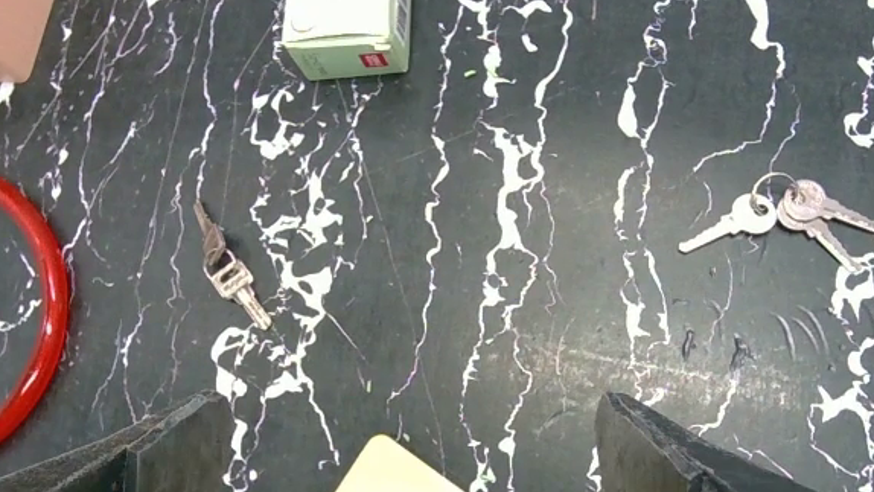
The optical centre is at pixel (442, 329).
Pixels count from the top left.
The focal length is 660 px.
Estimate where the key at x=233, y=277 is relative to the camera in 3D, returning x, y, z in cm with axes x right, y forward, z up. [-10.7, 33.6, 2.6]
